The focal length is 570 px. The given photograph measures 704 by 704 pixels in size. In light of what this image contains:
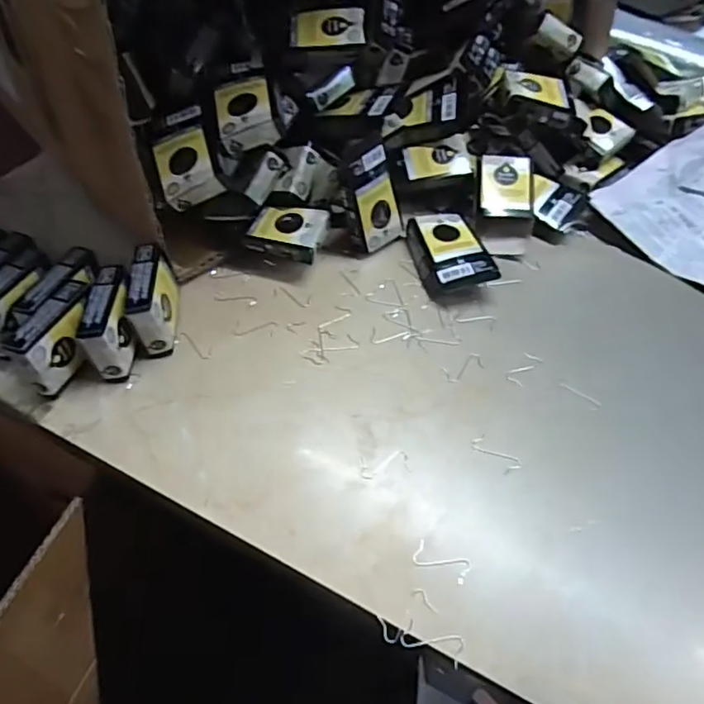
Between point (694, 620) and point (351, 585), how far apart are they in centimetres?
21.1

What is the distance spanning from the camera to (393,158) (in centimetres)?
56.1

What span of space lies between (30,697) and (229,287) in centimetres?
34.7

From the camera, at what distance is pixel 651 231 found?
54.4cm

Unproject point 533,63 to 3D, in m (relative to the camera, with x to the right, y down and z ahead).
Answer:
(0.197, -0.314, 0.615)

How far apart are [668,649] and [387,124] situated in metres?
0.470

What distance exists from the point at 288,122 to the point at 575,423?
0.356 metres

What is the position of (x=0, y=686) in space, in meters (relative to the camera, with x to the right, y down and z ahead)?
(-0.236, 0.225, 0.380)

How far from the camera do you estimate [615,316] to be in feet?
1.647

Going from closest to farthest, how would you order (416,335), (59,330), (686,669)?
1. (686,669)
2. (59,330)
3. (416,335)

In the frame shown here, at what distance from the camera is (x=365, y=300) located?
1.643 feet

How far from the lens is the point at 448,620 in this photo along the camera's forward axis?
0.337 metres

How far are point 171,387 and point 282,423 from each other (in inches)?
3.65

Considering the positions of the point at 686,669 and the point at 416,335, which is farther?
the point at 416,335

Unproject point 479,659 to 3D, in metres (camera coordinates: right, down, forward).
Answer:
(0.073, 0.176, 0.324)

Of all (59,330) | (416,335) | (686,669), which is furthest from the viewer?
(416,335)

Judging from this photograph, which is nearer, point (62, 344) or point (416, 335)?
point (62, 344)

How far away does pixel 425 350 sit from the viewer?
1.535 feet

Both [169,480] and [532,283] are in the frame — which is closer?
[169,480]

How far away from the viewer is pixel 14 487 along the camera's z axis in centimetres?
65.3

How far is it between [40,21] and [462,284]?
37.8 centimetres

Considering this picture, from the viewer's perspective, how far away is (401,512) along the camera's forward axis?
37.9 centimetres

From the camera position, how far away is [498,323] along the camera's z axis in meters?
0.487
